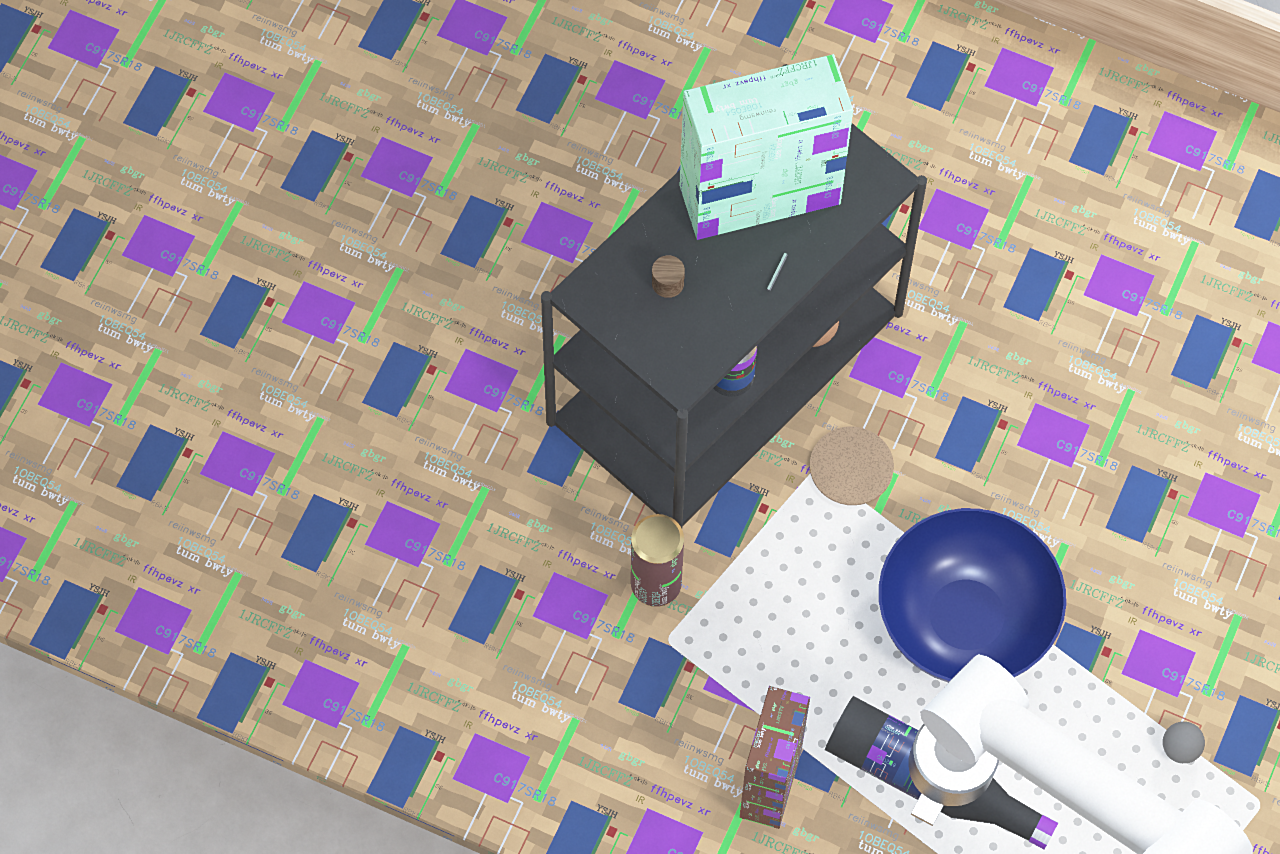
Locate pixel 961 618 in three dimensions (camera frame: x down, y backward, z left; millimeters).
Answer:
(198, -3637, -333)

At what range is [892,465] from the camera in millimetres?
3704

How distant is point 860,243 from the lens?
11.394 ft

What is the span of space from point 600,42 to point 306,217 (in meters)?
0.386

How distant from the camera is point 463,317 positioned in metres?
3.772

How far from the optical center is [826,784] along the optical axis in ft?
11.713

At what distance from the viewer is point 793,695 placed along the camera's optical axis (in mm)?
3428

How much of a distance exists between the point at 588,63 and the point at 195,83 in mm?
435

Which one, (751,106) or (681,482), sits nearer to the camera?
(751,106)

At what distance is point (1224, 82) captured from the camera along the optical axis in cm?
387.3

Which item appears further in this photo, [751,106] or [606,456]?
[606,456]

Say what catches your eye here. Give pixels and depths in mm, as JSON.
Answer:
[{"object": "coaster", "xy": [851, 466], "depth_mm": 3703}, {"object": "cylinder", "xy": [668, 276], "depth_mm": 3414}]

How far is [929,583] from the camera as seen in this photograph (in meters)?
3.650

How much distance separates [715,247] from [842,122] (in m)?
0.215

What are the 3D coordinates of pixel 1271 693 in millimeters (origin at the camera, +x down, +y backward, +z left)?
(274, -3612, -649)

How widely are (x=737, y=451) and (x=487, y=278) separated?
33.7cm

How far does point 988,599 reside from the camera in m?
3.646

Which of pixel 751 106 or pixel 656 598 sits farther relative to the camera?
pixel 656 598
